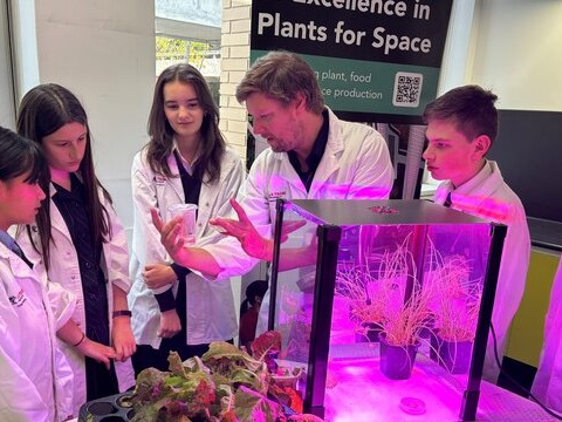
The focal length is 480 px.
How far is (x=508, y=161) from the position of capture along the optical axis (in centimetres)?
338

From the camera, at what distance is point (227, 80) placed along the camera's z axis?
2.78m

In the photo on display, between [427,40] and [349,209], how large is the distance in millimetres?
2243

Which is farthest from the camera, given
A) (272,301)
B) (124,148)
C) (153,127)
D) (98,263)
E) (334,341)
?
(124,148)

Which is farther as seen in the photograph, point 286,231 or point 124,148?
point 124,148

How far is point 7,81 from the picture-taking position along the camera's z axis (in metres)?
2.29

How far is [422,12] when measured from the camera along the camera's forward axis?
287 centimetres

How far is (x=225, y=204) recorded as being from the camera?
2053mm

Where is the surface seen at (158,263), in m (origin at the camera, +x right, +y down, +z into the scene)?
(-0.50, 0.21, 1.93)

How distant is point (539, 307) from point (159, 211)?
2.29m

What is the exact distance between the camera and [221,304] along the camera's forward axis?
83.1 inches

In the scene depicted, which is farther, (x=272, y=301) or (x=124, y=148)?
(x=124, y=148)

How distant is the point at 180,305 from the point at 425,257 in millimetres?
1249

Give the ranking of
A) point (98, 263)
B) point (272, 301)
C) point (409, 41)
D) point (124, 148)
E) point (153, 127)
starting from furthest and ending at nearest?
point (409, 41) → point (124, 148) → point (153, 127) → point (98, 263) → point (272, 301)

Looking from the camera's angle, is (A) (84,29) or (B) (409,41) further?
(B) (409,41)

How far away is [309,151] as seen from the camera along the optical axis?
1.83m

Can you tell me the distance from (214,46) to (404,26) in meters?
1.14

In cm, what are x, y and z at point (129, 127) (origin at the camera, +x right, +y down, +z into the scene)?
(-76, -42, 239)

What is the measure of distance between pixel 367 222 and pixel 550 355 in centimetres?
113

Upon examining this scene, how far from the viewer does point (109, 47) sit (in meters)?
2.23

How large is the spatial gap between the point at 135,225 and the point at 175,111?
528 mm

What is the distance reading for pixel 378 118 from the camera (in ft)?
9.56

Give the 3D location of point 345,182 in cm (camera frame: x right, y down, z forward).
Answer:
(24, -11, 177)
